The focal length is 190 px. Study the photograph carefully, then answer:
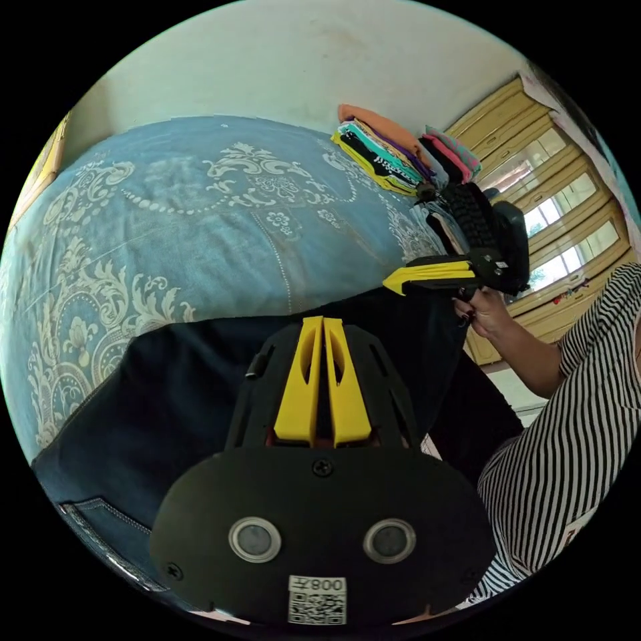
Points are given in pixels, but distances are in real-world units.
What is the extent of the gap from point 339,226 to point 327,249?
11.1 centimetres

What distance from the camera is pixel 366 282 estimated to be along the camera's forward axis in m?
0.409

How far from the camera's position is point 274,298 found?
29.4cm

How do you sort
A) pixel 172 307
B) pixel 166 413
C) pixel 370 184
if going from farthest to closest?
pixel 370 184, pixel 172 307, pixel 166 413

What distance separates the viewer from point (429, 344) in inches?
16.25

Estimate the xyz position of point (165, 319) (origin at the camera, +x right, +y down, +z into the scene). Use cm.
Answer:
(-22.4, -0.9, 20.4)

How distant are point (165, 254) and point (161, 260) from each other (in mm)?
12

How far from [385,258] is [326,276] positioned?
0.233 meters

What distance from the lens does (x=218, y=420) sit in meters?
0.184

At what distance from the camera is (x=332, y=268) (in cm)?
37.4

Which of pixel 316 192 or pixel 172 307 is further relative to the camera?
pixel 316 192

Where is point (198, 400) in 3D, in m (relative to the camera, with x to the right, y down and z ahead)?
(-0.149, 0.087, 0.180)

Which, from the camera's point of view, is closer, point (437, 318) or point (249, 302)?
point (249, 302)

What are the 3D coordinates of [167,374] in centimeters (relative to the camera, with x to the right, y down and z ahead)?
(-18.7, 5.8, 16.9)

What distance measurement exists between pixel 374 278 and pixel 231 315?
32.8cm

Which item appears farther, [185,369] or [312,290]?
[312,290]

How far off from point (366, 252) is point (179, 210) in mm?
438

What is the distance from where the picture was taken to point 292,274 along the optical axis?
32.6cm

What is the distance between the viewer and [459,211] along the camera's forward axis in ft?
2.000

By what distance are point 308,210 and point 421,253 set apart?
0.478 m

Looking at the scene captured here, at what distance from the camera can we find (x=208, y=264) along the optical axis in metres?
0.259

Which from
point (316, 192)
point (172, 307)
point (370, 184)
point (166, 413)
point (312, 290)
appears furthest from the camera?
point (370, 184)

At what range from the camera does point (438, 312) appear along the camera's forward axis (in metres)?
0.479
